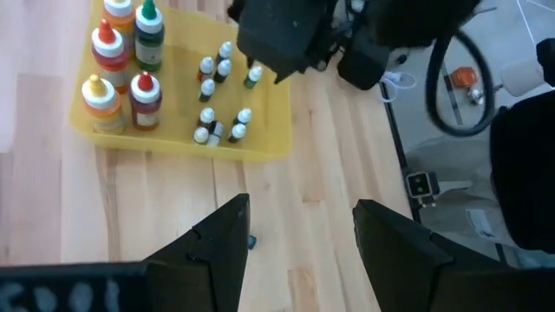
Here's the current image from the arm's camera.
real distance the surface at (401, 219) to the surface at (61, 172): 37.5 cm
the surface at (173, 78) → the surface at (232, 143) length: 12.8 cm
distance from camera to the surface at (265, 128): 45.0 cm
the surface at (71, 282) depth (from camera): 3.5 cm
